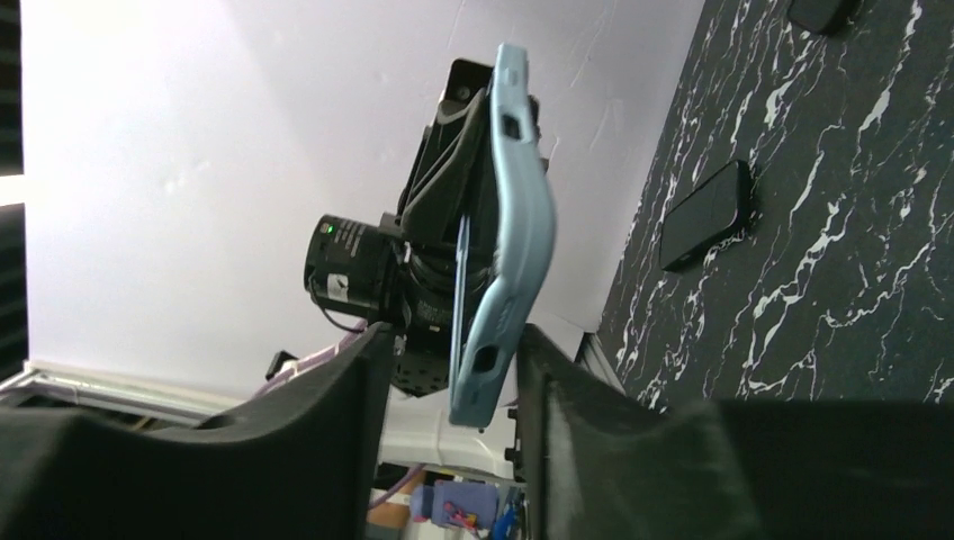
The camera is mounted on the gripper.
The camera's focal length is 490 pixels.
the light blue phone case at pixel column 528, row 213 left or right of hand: Right.
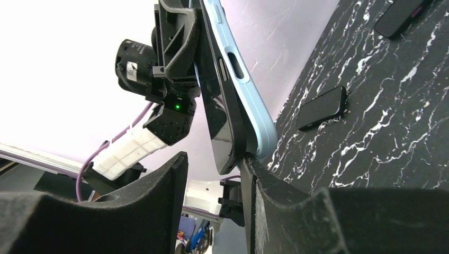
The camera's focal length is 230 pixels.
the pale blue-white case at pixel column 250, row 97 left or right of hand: Right.
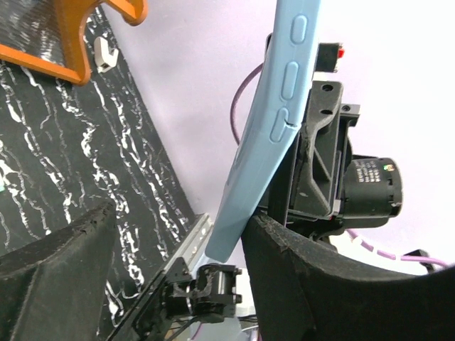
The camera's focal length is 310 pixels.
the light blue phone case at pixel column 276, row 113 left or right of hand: Right.
